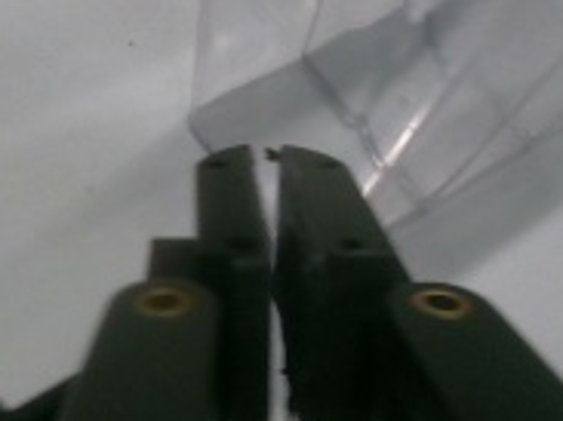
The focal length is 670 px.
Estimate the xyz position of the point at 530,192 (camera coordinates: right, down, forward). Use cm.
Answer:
(7.0, -0.5, 19.6)

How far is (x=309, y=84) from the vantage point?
0.651 feet

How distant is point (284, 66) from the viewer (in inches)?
7.84

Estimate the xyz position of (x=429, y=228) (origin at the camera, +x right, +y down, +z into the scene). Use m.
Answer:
(0.039, 0.005, 0.185)

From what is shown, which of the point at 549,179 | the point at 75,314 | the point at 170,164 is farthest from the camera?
the point at 549,179

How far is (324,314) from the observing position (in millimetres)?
85

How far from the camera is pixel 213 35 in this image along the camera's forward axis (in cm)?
19.7

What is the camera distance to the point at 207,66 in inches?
7.68

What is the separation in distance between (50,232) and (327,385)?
10.1 centimetres

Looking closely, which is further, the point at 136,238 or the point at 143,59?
the point at 143,59

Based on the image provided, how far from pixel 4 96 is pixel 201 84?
0.054m

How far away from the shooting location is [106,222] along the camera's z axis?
0.167 meters

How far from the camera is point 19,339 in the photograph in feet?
0.491

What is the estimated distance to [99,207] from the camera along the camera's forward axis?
16.9 centimetres

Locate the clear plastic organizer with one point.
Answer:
(472, 38)

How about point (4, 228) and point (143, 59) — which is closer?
point (4, 228)

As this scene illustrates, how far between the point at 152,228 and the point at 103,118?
3.6 centimetres

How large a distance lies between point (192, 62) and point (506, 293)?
4.22 inches
